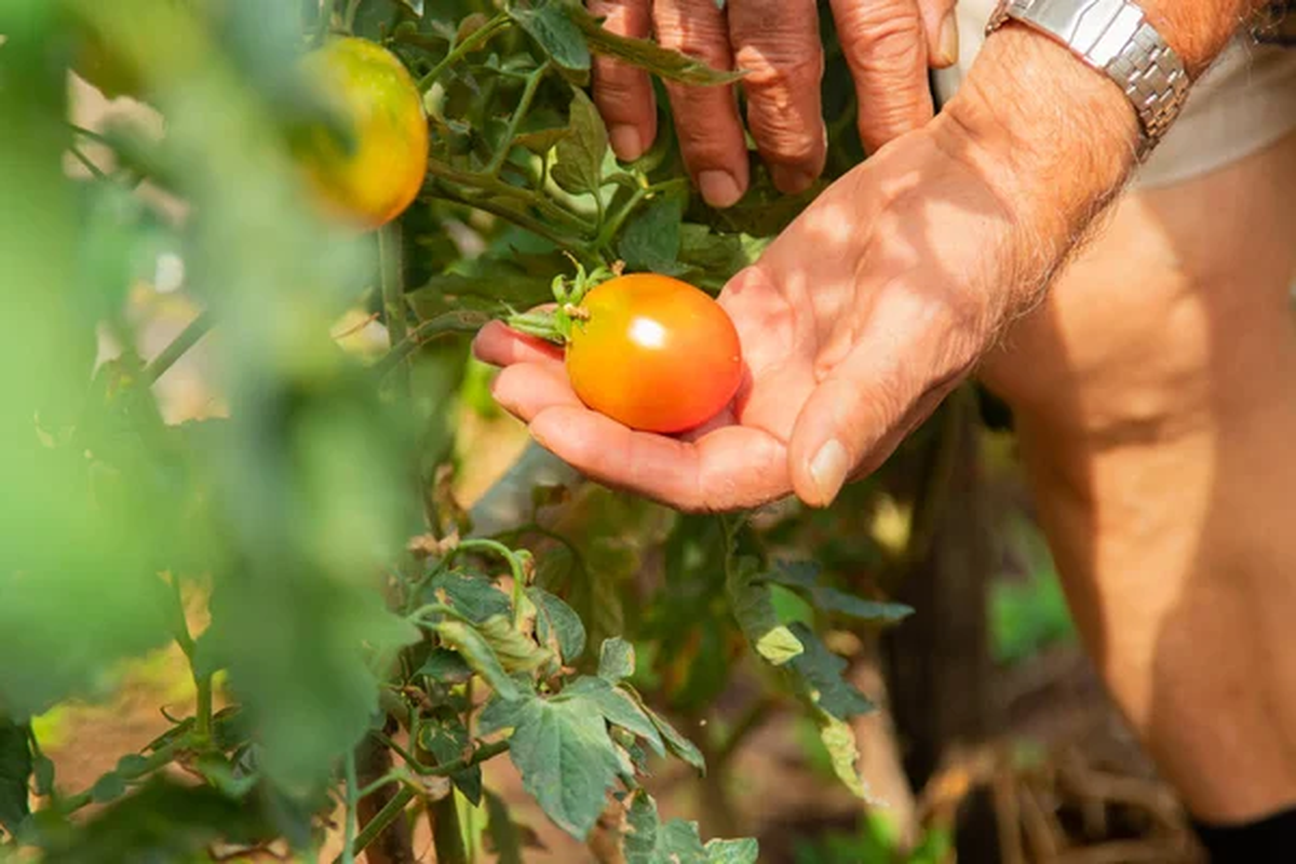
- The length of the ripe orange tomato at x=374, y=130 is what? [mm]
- I'd say 56 millimetres.
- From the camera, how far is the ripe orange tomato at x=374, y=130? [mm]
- Around 703 millimetres.
